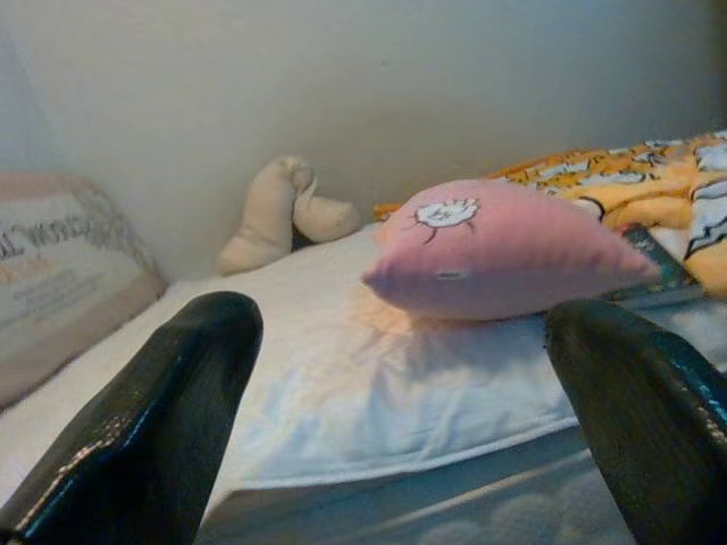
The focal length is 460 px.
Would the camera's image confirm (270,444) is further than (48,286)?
No

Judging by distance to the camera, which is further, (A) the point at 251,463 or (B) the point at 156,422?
(A) the point at 251,463

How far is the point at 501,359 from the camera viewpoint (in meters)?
0.47

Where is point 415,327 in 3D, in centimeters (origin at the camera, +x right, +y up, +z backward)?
(5.7, -6.7, -57.4)

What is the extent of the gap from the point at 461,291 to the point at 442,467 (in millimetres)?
161

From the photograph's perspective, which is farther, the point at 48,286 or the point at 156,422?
the point at 48,286

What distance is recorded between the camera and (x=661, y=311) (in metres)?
0.47

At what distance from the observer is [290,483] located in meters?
0.40

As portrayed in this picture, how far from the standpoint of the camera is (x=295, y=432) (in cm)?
45.2

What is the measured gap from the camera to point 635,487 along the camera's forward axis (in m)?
0.07

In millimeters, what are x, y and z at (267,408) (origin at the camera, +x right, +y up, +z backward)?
(-112, -149, -506)

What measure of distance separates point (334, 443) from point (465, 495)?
5.04 inches

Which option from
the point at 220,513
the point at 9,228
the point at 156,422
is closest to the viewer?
the point at 156,422

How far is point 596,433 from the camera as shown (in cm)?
8.6

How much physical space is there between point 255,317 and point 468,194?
447mm

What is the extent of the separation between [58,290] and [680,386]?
134.4cm

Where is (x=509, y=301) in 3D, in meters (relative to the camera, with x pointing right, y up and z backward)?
(0.136, -0.027, -0.447)

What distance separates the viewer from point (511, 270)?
1.403 ft

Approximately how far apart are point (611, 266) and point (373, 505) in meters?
0.31

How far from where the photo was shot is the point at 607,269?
425mm

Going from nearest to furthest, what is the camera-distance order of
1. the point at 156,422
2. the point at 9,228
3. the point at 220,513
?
the point at 156,422, the point at 220,513, the point at 9,228

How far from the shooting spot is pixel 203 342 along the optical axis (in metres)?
0.07

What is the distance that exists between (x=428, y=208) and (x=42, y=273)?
3.472 feet
